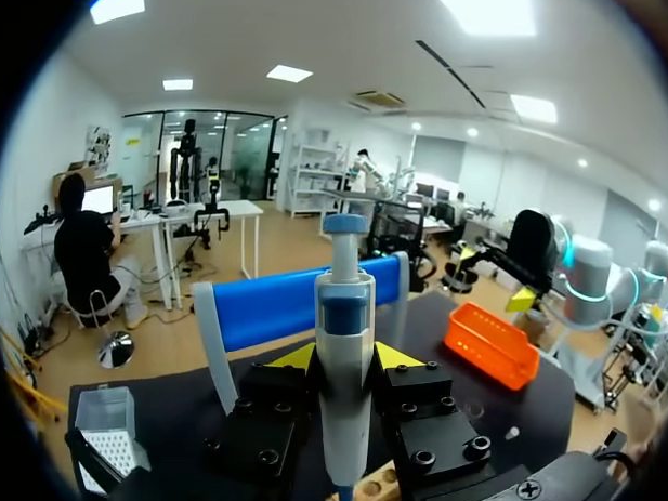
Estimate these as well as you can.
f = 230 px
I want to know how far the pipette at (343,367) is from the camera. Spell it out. Ten centimetres.
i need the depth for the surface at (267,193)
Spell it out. Five hundred seventy-two centimetres.
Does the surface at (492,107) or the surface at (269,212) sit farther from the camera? The surface at (269,212).
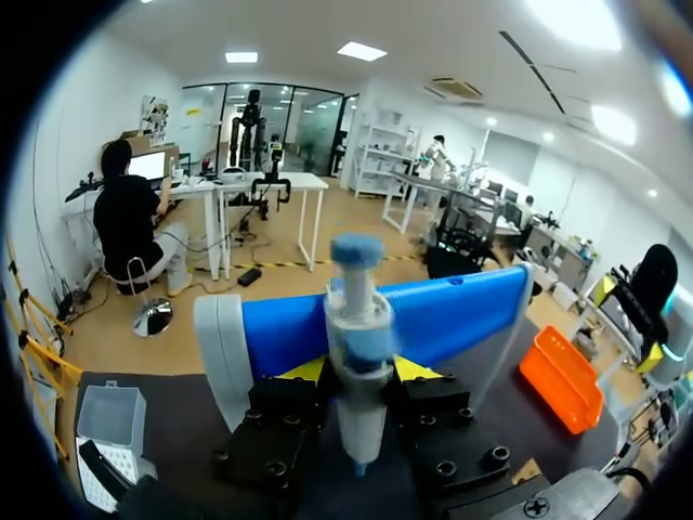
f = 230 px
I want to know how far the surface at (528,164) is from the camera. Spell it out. Three hundred seventy-nine centimetres.
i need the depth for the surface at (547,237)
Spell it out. Two hundred sixty-six centimetres.
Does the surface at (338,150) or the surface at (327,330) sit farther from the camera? The surface at (338,150).
